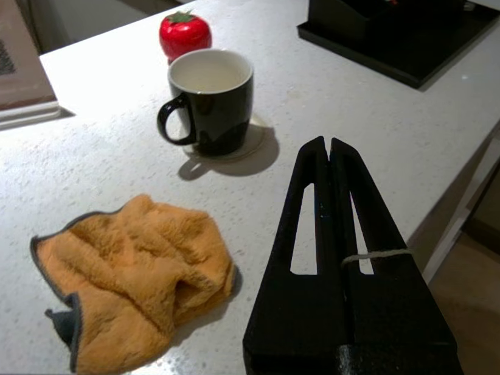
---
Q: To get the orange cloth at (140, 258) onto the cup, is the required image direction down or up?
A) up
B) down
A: A
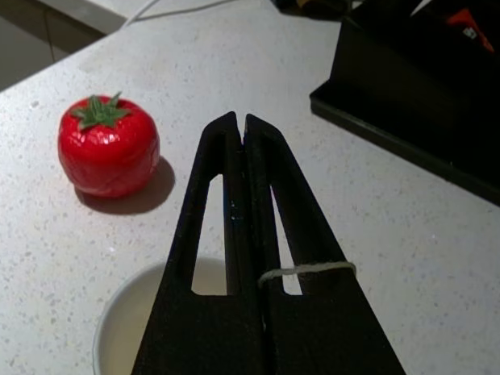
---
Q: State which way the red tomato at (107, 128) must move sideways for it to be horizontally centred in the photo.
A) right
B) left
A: A
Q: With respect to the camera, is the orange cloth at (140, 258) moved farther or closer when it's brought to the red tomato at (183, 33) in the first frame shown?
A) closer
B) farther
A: B
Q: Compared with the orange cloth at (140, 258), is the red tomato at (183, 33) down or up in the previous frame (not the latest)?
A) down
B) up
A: B
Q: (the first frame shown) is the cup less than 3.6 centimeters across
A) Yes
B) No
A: B
